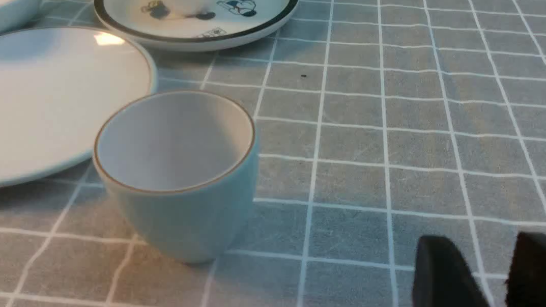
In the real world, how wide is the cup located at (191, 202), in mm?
About 75mm.
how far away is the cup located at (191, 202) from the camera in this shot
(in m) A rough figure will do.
Looks like 0.20m.
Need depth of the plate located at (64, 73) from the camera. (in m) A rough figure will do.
It's about 0.36m away.
